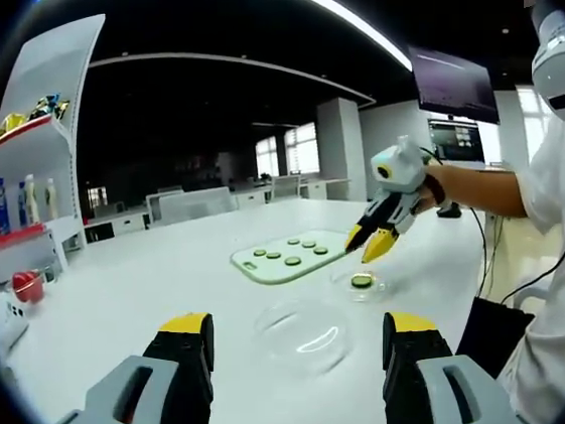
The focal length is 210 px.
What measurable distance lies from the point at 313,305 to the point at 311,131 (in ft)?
17.77

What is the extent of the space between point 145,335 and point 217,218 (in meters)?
0.87

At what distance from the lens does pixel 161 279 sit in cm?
37.8

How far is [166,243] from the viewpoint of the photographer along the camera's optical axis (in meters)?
0.66

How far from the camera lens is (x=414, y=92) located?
3.61 meters

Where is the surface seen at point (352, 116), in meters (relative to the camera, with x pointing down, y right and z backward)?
(-2.207, 1.594, -4.359)

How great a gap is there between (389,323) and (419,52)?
1119mm

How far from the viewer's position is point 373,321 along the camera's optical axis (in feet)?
0.69

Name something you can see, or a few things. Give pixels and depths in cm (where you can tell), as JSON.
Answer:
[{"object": "white tabletop", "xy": [149, 278], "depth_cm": 38.5}, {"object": "dish", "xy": [361, 284], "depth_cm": 28.9}, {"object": "clear lid", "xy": [303, 334]}]

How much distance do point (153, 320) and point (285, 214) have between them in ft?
2.48

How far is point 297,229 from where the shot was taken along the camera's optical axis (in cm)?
67.9

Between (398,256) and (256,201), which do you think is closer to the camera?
(398,256)

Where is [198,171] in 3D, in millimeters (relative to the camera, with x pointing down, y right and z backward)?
(-786, -1654, -3927)

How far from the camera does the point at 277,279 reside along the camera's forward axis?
1.136 ft

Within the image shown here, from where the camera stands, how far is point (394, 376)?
0.06 meters

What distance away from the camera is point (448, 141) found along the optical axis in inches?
29.89

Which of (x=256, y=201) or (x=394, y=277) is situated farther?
(x=256, y=201)

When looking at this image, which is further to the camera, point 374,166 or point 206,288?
point 206,288
